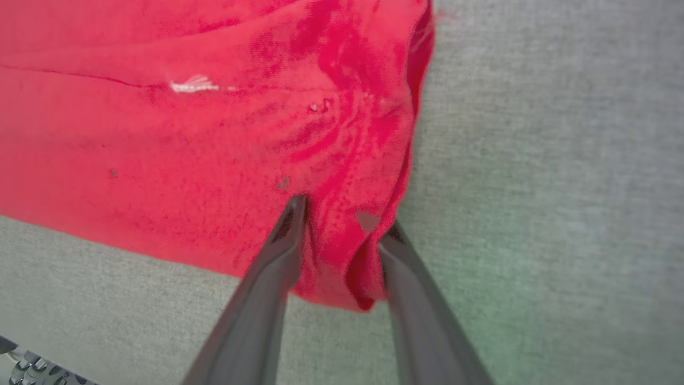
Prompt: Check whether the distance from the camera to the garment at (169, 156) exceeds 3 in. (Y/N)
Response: Y

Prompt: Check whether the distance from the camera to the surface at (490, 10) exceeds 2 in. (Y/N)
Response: Y

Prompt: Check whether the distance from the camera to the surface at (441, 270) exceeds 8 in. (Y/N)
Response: N

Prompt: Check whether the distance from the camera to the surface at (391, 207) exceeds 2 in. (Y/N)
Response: Y

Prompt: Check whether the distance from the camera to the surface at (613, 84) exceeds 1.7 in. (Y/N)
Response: Y

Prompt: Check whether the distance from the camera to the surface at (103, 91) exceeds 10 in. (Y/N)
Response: N

